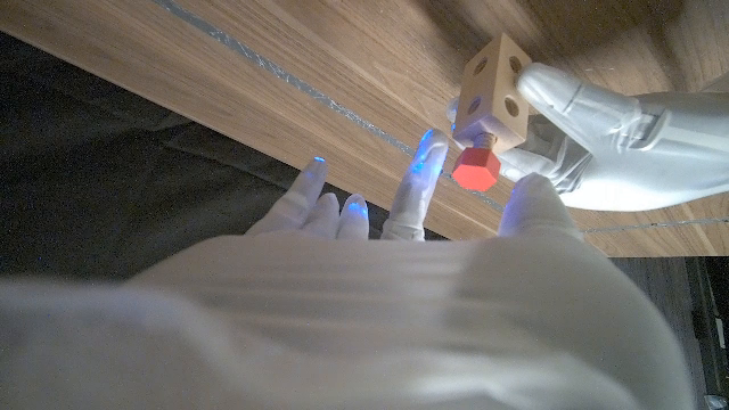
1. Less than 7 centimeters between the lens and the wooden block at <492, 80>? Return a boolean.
False
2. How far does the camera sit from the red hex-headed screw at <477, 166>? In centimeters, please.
14.1 centimeters.
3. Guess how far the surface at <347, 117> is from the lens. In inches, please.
15.3 inches.
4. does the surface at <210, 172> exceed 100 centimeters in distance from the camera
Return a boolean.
False
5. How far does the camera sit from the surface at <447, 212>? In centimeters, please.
65.6 centimeters.
